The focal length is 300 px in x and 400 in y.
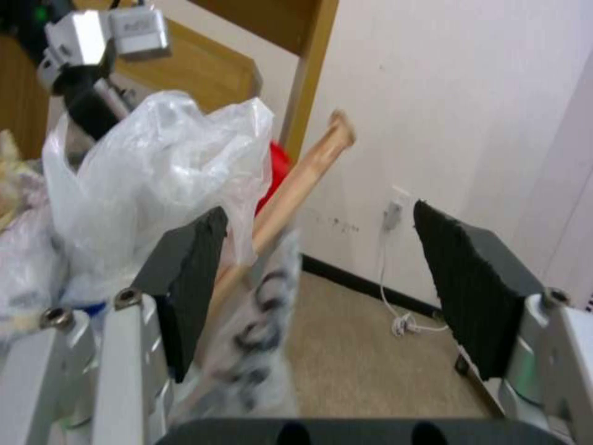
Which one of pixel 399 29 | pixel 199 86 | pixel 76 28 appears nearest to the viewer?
pixel 76 28

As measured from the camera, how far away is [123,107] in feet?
0.735

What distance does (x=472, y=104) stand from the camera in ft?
3.914

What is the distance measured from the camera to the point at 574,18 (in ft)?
3.778

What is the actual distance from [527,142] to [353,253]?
810 mm

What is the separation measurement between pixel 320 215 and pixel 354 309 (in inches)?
12.39

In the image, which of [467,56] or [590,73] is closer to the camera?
[590,73]

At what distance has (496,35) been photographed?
1142 mm

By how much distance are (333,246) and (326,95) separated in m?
0.462

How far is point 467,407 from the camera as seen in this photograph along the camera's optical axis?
91.1cm

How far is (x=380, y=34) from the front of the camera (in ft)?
3.658

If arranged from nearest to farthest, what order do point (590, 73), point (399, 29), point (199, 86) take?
point (199, 86), point (590, 73), point (399, 29)

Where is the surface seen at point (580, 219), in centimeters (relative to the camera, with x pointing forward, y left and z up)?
(77.3, -74.9, -0.1)

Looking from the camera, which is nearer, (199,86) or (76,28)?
(76,28)

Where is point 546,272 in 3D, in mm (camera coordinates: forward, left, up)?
(831, -711, -114)

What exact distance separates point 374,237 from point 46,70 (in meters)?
1.200

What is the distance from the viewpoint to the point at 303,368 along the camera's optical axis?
78.7 centimetres

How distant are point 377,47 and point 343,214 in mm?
497

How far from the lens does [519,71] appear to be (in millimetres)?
1179

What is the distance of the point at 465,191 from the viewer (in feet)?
4.163

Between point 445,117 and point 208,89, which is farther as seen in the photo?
point 445,117

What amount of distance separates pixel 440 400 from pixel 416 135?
0.734 metres

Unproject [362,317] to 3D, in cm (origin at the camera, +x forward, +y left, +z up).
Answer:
(113.4, -25.7, -28.0)
